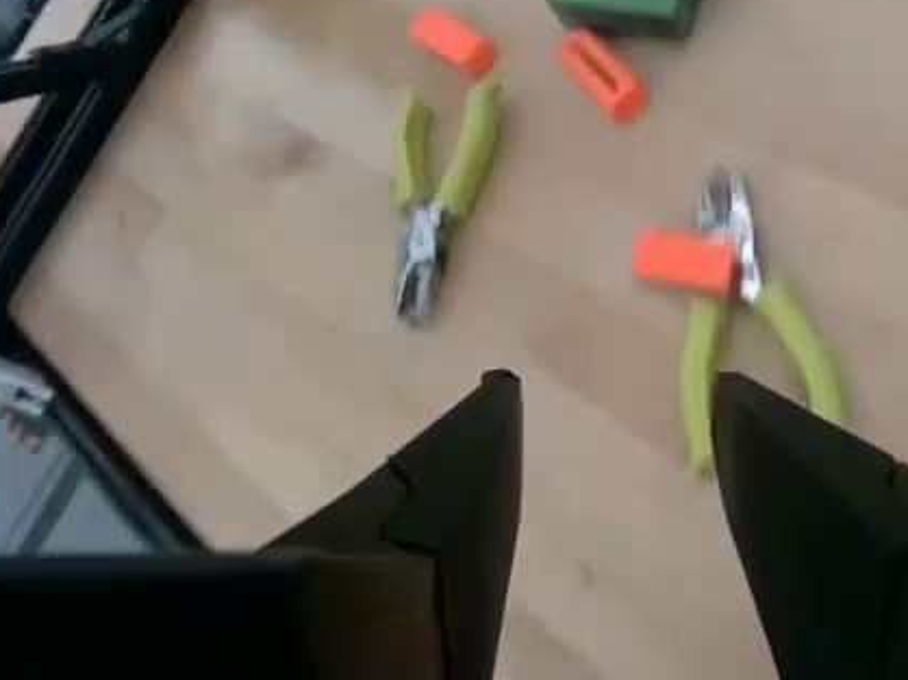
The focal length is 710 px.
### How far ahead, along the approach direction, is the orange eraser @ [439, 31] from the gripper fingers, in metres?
0.341 m

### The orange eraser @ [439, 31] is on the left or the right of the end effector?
left

